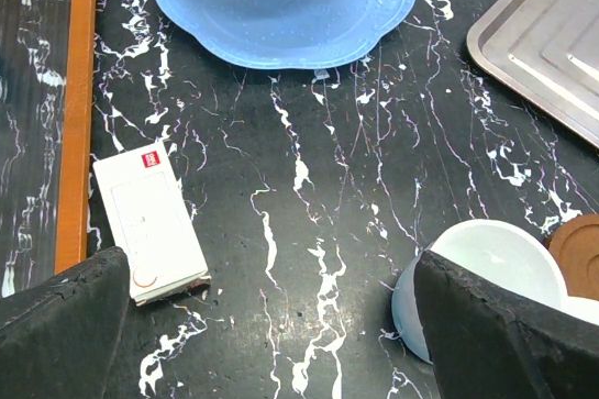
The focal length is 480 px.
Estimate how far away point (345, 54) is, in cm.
43.5
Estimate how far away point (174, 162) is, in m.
0.400
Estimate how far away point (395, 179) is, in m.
0.406
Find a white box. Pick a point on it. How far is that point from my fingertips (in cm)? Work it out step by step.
Where the fingertips would meet: pixel (270, 260), depth ≈ 14.9 cm
White box: pixel (145, 209), depth ≈ 34.4 cm
Ahead = object depth - fingertip depth = 34.4 - 14.9 = 19.5 cm
Right of the fingertips ≈ -9.4 cm
Down from the fingertips ≈ -1.4 cm
Distance = √(ahead² + right² + down²) = √(19.5² + (-9.4)² + (-1.4)²) = 21.7 cm
